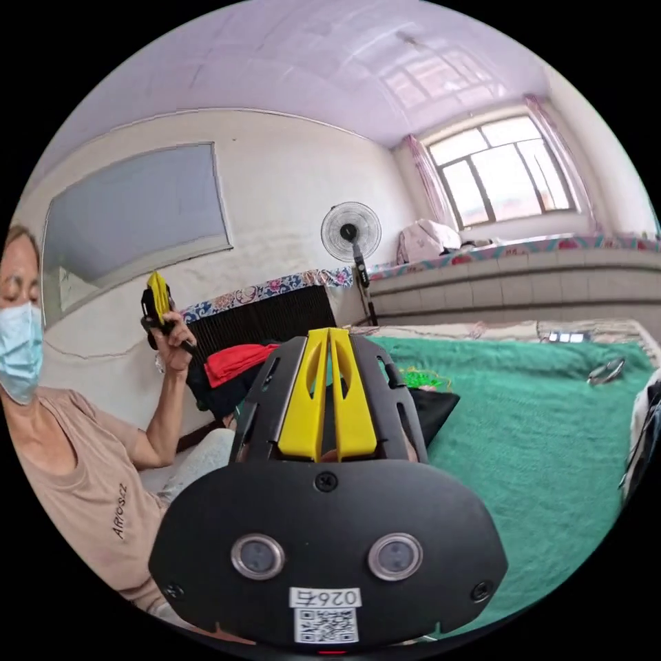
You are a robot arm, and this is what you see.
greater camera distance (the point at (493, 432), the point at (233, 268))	The point at (233, 268)
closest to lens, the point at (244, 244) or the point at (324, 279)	The point at (244, 244)
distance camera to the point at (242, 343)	131 cm
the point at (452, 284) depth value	134 cm
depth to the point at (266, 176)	141 cm
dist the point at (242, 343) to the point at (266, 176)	156 cm
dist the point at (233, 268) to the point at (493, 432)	170 cm
